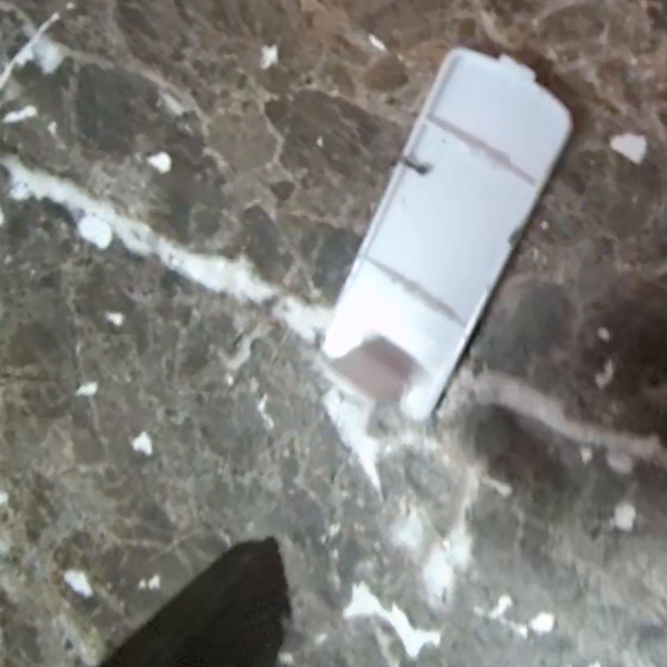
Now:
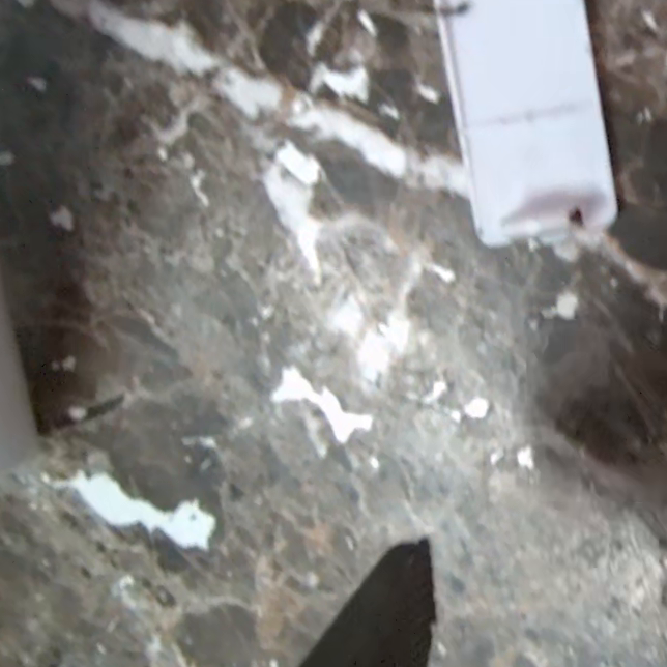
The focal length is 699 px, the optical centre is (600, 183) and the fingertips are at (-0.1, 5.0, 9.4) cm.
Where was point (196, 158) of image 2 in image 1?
[260, 383]
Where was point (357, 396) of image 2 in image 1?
[425, 611]
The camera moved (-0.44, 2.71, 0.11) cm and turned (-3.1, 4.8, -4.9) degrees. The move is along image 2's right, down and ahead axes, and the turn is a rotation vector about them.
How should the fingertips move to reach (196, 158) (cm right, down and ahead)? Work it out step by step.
In image 1: (260, 383)
Lens distortion: small, but non-square pixels can throw off triangulation
Depth by eye ≈ 13.0 cm
Right of the camera = (x - centre x) × depth / focal length = (196 - 600) × 13.0 / 699 = -7.5 cm
Down from the camera = (y - centre y) × depth / focal length = (158 - 183) × 13.0 / 699 = -0.5 cm
Offset = (right, down, depth) - fingertips = (-7.5, -0.5, 13.0) - (-0.1, 5.0, 9.4) = (-7.4, -5.5, 3.6) cm
Would closing now pinch that exact spot? no
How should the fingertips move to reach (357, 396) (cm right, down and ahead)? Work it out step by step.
In image 1: (425, 611)
Lens distortion: small
Corrected for the turn = (425, 611) rotated by (3.1, -4.8, 4.9) degrees = (333, 552)
Disparity in y = 552 - 396 = 156 px
Pixels from centre = 552 - 183 = 369 px
Depth = (focal length × move down - pixels from centre × move ahead) / disparity = (699 × 2.71 - 369 × 0.11) / 156 = (1894.29 - 40.59) / 156 = 1853.7 / 156 = 11.9 cm
Right of the camera ≈ -4.1 cm
Down from the camera ≈ 3.4 cm
Offset = (right, down, depth) - fingertips = (-4.1, 3.4, 11.9) - (-0.1, 5.0, 9.4) = (-4.0, -1.6, 2.5) cm
Would closing now pinch that exact spot? no
